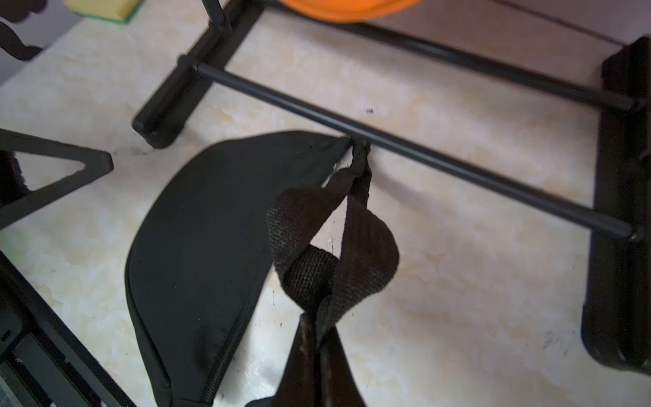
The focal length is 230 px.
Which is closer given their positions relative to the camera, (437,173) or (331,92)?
(437,173)

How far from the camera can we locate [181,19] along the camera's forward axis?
0.400 m

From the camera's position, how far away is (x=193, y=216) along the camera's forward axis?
0.278 m

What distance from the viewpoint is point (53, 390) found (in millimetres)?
229

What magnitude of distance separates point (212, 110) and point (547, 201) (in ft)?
1.430

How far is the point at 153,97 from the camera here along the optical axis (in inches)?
11.67

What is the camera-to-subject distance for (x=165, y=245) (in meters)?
0.268

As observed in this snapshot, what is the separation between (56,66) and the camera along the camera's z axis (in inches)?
14.80

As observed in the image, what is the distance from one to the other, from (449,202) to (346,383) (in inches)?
10.56

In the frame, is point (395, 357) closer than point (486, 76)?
Yes

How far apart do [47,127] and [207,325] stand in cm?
37.4

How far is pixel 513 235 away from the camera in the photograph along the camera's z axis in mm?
263

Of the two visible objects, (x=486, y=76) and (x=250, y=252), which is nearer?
(x=250, y=252)

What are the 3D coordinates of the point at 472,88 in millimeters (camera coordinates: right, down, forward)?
(226, -145, 329)

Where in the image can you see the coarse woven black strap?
[352, 254]

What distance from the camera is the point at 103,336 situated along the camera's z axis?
0.803 feet

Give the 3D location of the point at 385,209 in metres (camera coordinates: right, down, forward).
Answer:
(0.083, 0.015, 0.277)

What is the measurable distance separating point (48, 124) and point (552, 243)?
2.260 feet
